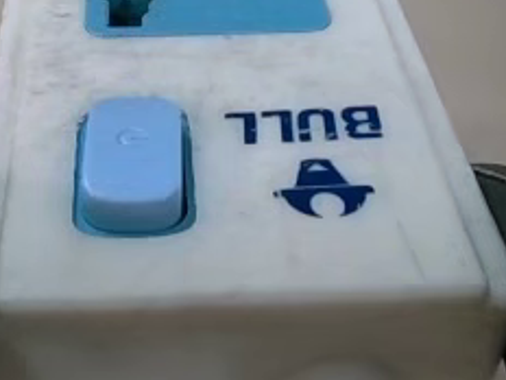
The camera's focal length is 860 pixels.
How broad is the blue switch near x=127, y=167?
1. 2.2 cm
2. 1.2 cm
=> 2. 1.2 cm
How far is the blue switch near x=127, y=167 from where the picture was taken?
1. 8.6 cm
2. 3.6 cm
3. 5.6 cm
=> 1. 8.6 cm
